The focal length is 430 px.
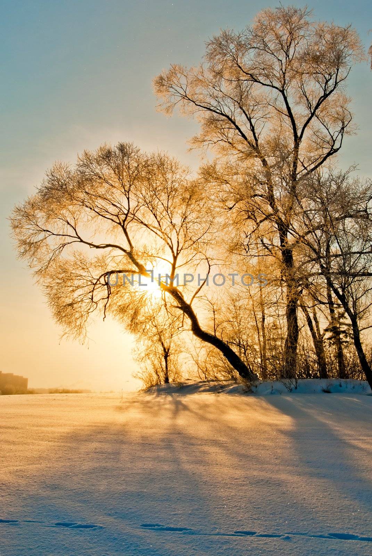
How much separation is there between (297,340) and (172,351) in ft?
15.3

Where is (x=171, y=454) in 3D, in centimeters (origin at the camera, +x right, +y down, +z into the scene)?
(-10, 124, 303)

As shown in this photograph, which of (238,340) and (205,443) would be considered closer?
(205,443)

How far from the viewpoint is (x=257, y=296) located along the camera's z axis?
10227mm

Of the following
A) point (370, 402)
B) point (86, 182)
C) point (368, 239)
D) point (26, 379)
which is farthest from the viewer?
point (26, 379)

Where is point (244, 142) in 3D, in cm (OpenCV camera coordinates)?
(179, -415, 1330)

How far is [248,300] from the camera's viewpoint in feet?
35.9

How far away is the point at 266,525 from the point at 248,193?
31.9ft

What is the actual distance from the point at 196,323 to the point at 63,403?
16.6ft

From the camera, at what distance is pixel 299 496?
2.19m

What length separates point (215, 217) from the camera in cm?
1220

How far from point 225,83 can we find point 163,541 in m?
13.8

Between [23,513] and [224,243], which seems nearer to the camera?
[23,513]

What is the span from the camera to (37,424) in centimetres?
434

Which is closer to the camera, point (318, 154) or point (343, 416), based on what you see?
point (343, 416)

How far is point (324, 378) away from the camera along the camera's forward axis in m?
8.95

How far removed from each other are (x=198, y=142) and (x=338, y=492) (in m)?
13.0

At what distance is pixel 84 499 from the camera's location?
214 cm

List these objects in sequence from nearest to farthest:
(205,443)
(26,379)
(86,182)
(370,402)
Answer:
(205,443)
(370,402)
(86,182)
(26,379)

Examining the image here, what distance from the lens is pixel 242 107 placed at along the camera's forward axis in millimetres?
13258

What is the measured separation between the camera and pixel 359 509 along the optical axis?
202cm

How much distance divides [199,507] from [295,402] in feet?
16.4

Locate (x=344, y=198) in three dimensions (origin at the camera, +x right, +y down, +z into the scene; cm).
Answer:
(282, -141, 769)
